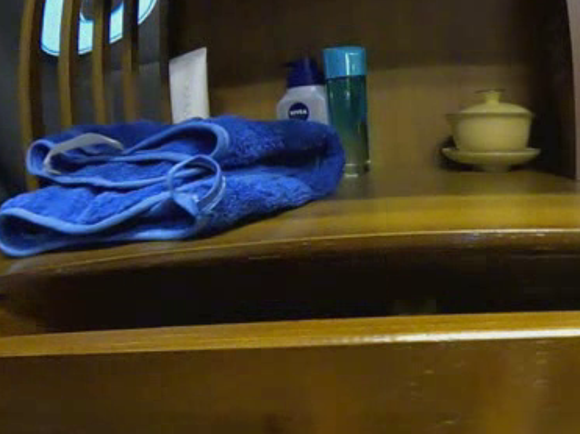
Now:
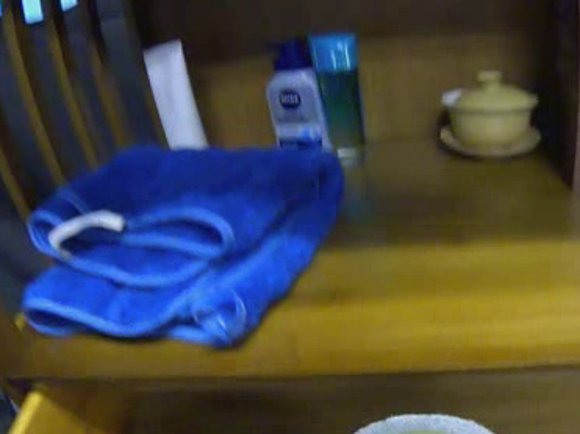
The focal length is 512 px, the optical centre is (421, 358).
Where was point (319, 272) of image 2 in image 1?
[313, 209]
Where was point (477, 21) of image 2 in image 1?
[479, 53]
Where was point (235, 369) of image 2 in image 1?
[199, 247]
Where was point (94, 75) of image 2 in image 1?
[124, 66]
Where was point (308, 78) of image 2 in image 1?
[318, 91]
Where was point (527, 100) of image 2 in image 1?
[526, 112]
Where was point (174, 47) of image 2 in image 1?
[199, 54]
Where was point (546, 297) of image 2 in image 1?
[559, 210]
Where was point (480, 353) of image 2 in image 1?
[490, 228]
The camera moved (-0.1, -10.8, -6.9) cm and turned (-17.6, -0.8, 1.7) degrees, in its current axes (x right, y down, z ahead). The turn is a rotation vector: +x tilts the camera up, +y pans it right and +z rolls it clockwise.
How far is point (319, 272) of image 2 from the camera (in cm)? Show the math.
In image 1: (313, 209)
Lens distortion: too large to triangulate
Depth by eye: about 29.0 cm
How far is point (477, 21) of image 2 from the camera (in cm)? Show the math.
In image 1: (479, 53)
Lens distortion: too large to triangulate
Depth by eye: about 36.2 cm
